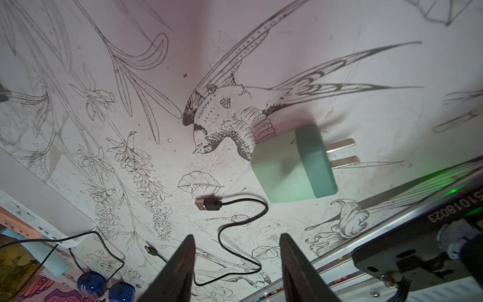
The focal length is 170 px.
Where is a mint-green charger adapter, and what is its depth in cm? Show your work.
Position in the image: (292, 165)
Edges: (291, 130), (318, 197)
Size in the image = √((318 - 291)² + (197 - 130)²) = 72 px
True size ≈ 4.4 cm
Depth = focal length × true size / size in the image = 170 × 4.4 / 72 = 10.4 cm
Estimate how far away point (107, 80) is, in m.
0.129
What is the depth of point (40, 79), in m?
0.141
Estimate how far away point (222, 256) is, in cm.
23.8
